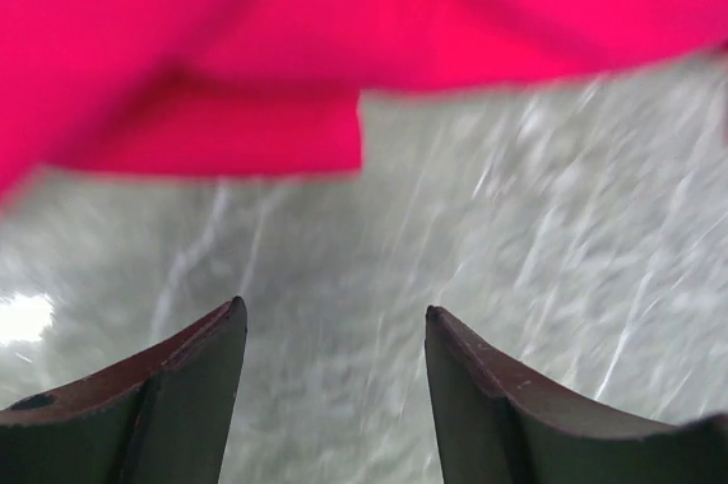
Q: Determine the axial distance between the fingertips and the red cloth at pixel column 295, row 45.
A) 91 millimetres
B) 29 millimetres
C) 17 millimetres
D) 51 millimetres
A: A) 91 millimetres
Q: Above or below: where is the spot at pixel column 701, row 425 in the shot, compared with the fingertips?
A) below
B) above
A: A) below
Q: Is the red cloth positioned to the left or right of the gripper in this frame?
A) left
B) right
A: A) left
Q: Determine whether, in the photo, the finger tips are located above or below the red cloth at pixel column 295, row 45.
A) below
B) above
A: A) below
